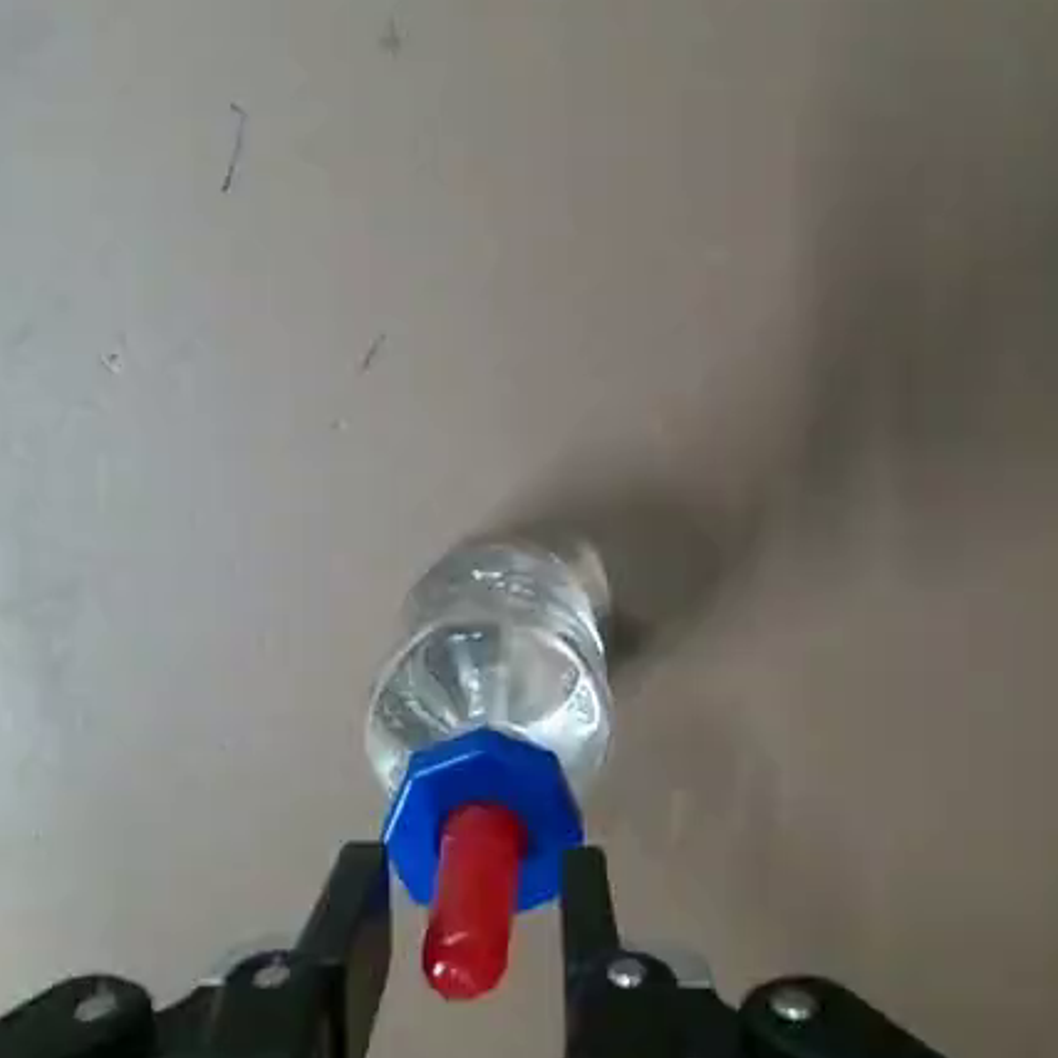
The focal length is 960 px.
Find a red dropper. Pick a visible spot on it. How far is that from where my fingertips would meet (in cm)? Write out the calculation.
Where the fingertips would meet: pixel (478, 892), depth ≈ 15.6 cm
Red dropper: pixel (481, 838), depth ≈ 16.1 cm
Forward = object depth - fingertip depth = 16.1 - 15.6 = 0.5 cm
Right of the fingertips ≈ 0.0 cm
Down from the fingertips ≈ -0.7 cm
Straight-line distance = √(forward² + right² + down²) = √(0.5² + 0.0² + (-0.7)²) = 0.9 cm
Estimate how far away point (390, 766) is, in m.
0.207
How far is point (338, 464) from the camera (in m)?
0.256
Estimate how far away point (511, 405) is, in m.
0.252
